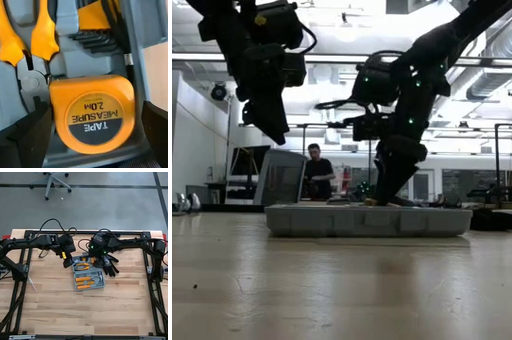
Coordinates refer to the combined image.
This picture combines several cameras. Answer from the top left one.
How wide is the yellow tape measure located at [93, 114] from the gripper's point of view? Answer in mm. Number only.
54
